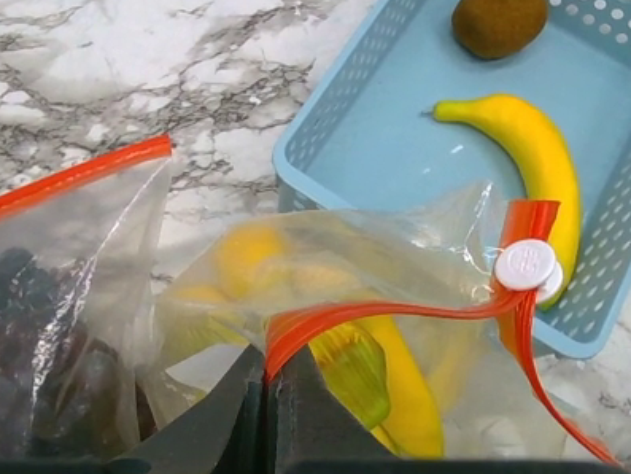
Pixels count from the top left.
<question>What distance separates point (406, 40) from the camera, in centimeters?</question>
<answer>48.3 centimeters</answer>
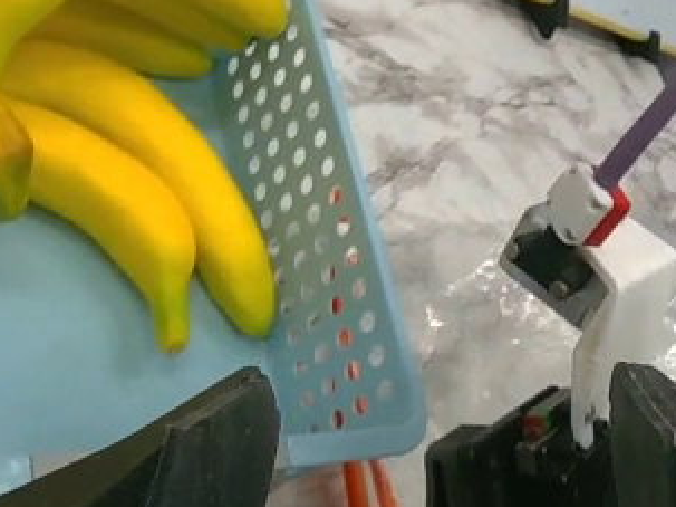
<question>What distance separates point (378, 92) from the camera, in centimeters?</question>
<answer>55.4 centimeters</answer>
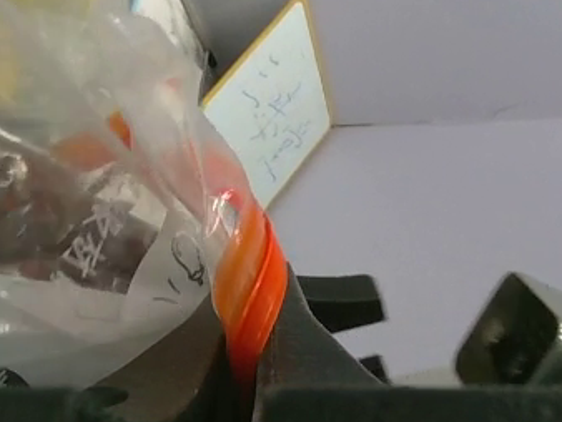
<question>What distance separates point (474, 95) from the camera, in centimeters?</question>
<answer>96.0 centimeters</answer>
